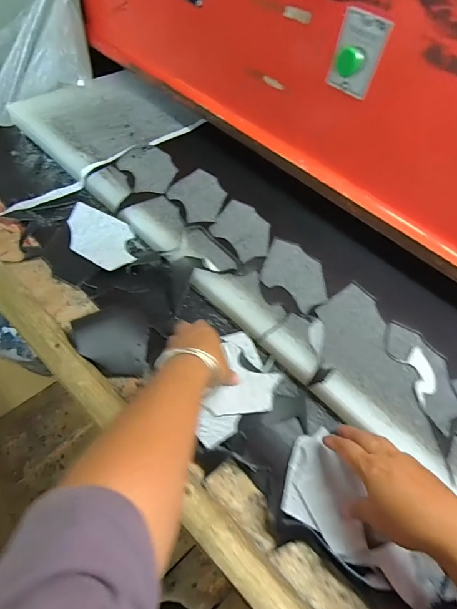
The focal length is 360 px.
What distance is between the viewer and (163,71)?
2.360ft

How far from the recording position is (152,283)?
0.564 meters

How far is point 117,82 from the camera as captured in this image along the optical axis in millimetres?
797

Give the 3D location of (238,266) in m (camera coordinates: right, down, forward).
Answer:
(0.016, -0.058, 0.556)

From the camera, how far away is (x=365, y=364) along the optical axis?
49.0 centimetres

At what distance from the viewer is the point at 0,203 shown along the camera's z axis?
23.96 inches

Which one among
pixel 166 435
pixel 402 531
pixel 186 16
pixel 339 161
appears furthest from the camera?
pixel 186 16

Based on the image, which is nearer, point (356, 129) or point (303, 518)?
point (303, 518)

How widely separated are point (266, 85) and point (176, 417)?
553mm

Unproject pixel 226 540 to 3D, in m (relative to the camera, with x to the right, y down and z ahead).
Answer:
(-0.002, 0.224, 0.342)

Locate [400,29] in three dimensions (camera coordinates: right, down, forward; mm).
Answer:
(204, -326, 426)

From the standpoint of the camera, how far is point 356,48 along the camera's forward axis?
18.21 inches

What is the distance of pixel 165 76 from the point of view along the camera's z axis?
722 mm

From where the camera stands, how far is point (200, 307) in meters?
0.556

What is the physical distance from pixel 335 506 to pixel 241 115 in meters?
0.629

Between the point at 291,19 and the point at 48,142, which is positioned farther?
the point at 48,142

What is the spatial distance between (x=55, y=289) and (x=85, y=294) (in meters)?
0.046

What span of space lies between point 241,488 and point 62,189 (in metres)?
0.594

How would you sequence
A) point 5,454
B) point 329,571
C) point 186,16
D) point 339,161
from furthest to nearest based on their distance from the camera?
point 5,454
point 186,16
point 339,161
point 329,571

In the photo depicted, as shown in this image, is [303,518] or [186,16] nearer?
[303,518]

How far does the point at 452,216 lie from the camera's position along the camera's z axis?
19.60 inches

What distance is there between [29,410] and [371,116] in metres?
1.349

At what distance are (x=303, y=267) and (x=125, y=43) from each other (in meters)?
0.622
